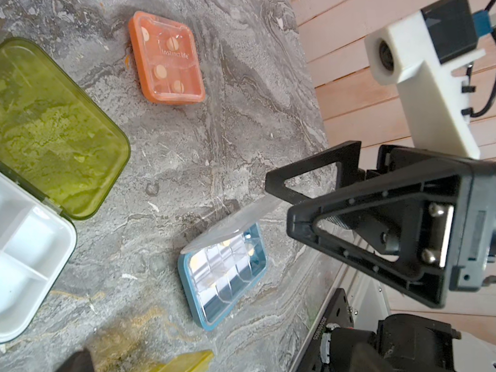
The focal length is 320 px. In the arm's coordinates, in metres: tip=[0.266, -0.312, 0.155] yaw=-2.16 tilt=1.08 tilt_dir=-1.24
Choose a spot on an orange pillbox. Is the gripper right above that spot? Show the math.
Orange pillbox: pixel (161, 37)
Spot straight below the gripper: (36, 326)
Error right in the picture ≈ 0.053 m
Error up in the picture ≈ 0.205 m
Picture right, in the arm's axes = (cos(yaw), sin(yaw)) = (cos(-2.16), sin(-2.16)) = (-0.556, -0.831)
Picture up, in the arm's axes = (-sin(yaw), cos(yaw)) = (0.831, -0.556)
Move = error right × picture right + error up × picture up = 0.053 × (-0.556, -0.831) + 0.205 × (0.831, -0.556) = (0.141, -0.158) m
New position = tip + move = (0.266, -0.312) + (0.141, -0.158) = (0.407, -0.470) m
Distance to move = √(0.141² + (-0.158)²) = 0.212 m
Lined up (within 0.02 m)? 0.212 ≥ 0.02, so no
